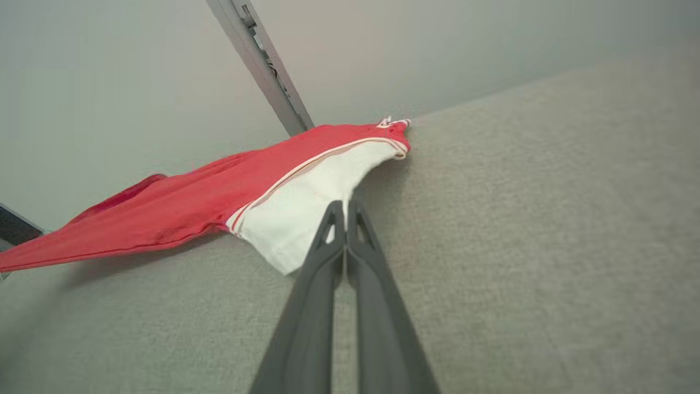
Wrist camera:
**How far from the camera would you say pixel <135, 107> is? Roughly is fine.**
roughly 559 millimeters

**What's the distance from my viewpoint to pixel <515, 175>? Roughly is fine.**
roughly 172 millimeters

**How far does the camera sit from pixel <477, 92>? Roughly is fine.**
roughly 511 millimeters

